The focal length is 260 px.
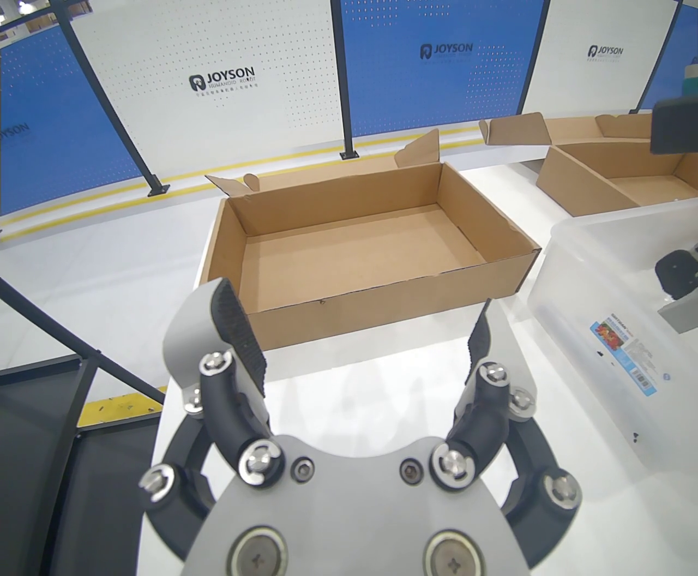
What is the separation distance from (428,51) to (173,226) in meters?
1.800

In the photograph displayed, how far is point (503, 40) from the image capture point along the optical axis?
1460 millimetres

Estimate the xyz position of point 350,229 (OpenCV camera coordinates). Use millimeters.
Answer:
(16, -93, 397)

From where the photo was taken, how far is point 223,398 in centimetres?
7.7

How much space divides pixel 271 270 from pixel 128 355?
94.9cm

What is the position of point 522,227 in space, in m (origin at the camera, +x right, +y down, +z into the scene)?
(0.264, -0.092, 0.368)

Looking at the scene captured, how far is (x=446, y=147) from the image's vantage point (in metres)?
2.000

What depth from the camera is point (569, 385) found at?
21.8cm

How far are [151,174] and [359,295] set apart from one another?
195.8cm

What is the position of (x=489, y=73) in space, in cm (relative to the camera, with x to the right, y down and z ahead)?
(97.9, -141.9, 160.3)

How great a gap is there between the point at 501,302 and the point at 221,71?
169.1 cm

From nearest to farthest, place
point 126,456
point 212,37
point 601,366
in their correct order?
1. point 601,366
2. point 126,456
3. point 212,37

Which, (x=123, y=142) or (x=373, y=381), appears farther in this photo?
(x=123, y=142)

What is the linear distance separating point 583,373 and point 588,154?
413 millimetres

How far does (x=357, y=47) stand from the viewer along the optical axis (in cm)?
136.0

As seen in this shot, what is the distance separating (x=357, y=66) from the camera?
1422mm

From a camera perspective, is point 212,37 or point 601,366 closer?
point 601,366

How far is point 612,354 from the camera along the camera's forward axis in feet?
0.624

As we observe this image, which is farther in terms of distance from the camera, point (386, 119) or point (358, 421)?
point (386, 119)

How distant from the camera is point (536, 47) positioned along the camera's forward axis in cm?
151.9

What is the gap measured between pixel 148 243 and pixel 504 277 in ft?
5.474

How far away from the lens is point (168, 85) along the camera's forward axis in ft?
4.109

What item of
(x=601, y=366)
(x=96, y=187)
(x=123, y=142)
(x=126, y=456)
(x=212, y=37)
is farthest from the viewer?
(x=96, y=187)
